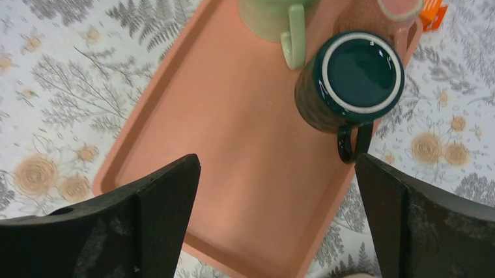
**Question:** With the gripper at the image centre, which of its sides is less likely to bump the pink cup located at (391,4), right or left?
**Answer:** left

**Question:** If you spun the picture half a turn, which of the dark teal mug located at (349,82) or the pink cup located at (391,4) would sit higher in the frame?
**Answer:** the dark teal mug

